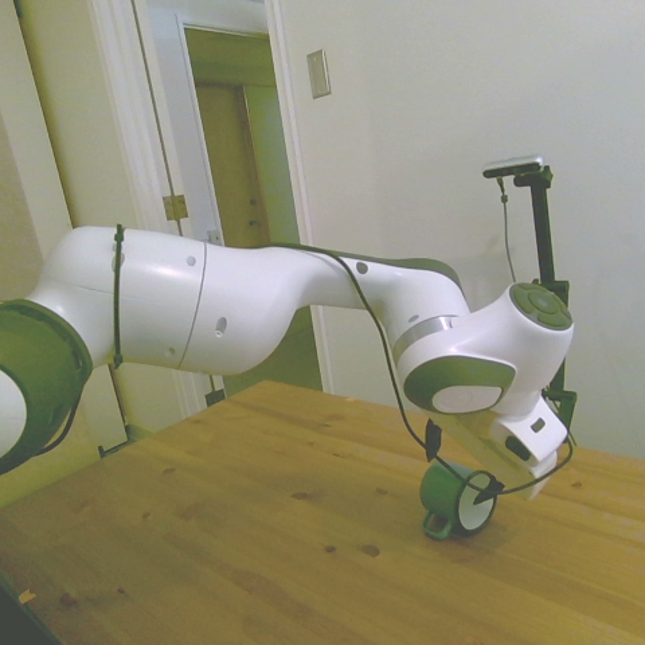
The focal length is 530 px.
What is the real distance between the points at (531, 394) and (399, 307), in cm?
16.7
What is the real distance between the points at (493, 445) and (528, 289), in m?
0.216
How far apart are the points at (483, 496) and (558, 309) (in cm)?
31.4
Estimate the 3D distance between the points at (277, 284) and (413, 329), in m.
0.162
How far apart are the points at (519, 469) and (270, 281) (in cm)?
38.7
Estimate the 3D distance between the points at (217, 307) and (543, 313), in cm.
30.0
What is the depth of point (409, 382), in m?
0.513
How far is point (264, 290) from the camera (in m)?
0.413
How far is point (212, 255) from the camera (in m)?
0.403
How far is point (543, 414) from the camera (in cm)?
59.7
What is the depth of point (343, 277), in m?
0.536
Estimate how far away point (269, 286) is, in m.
0.419
